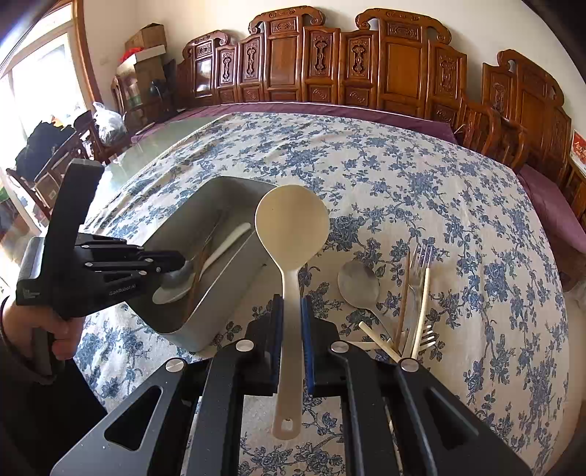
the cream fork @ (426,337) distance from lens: 6.8 inches
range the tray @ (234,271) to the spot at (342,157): 12.6 inches
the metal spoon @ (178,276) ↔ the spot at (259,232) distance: 5.9 inches
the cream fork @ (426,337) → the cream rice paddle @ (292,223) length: 6.5 inches
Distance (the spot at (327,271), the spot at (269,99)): 55.3 inches
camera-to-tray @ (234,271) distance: 8.1 inches
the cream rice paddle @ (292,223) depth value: 6.3 inches
